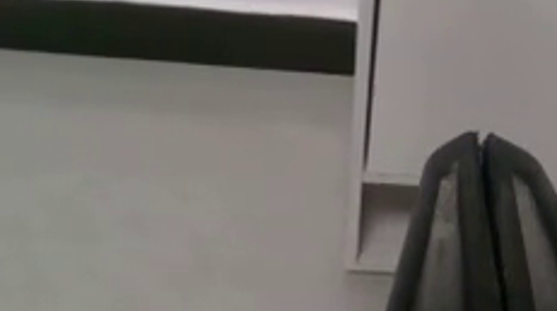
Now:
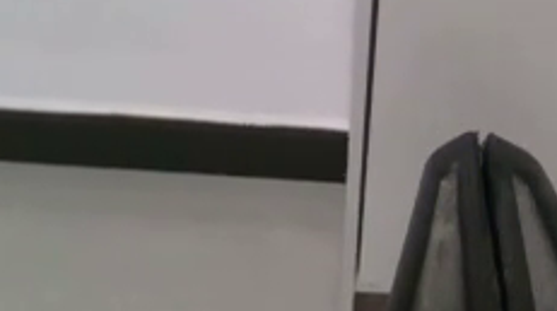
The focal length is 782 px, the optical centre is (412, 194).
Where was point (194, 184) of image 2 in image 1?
[199, 75]
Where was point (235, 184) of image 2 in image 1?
[241, 76]
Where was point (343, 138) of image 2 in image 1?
[352, 29]
